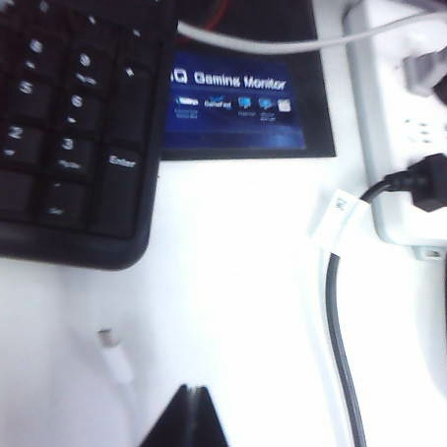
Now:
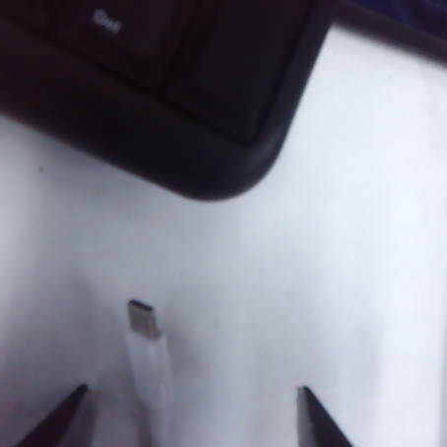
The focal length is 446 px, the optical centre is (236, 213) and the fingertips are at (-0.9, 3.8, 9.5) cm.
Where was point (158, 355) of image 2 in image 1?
[118, 354]
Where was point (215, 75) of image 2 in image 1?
[107, 215]
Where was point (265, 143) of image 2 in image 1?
[140, 235]
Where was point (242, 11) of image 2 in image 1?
[112, 187]
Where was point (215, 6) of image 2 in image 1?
[99, 189]
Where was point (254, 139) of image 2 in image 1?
[133, 235]
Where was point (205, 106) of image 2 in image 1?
[107, 229]
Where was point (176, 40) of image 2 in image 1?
[86, 208]
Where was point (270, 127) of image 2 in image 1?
[140, 228]
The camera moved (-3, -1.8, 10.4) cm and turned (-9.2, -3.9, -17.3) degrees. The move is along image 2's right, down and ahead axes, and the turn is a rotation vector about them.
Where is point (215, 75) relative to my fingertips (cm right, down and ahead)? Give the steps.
In image 1: (107, 215)
Lens distortion: small
With the camera's turn undone = (107, 215) rotated by (9.2, 3.9, 17.3) degrees = (153, 110)
Disparity in x = 153 - 215 = -62 px
Pixels from centre = 153 - 236 = -83 px
Depth = (focal length * move right - pixels from centre * move ahead) / disparity = (446 * (-3) - (-83) * 10.4) / (-62) = (-1338 - (-863.2)) / (-62) = -474.8 / (-62) = 7.7 cm
Right of the camera = (x - centre x) * depth / focal length = (215 - 236) * 7.7 / 446 = -0.4 cm
Down from the camera = (y - centre y) * depth / focal length = (75 - 213) * 7.7 / 446 = -2.4 cm
Offset = (right, down, depth) - fingertips = (-0.4, -2.4, 7.7) - (-0.9, 3.8, 9.5) = (0.5, -6.2, -1.8) cm
Is that point where the fingertips would close? no
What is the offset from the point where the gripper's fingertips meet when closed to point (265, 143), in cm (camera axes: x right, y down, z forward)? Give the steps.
In image 1: (140, 235)
Lens distortion: small
With the camera's turn undone = (140, 235) rotated by (9.2, 3.9, 17.3) degrees = (179, 139)
Disparity in x = 179 - 265 = -86 px
Pixels from centre = 179 - 236 = -57 px
Depth = (focal length * move right - pixels from centre * move ahead) / disparity = (446 * (-3) - (-57) * 10.4) / (-86) = (-1338 - (-592.8)) / (-86) = -745.2 / (-86) = 8.7 cm
Right of the camera = (x - centre x) * depth / focal length = (265 - 236) * 8.7 / 446 = 0.6 cm
Down from the camera = (y - centre y) * depth / focal length = (143 - 213) * 8.7 / 446 = -1.4 cm
Offset = (right, down, depth) - fingertips = (0.6, -1.4, 8.7) - (-0.9, 3.8, 9.5) = (1.5, -5.2, -0.8) cm
Is that point where the fingertips would close? no
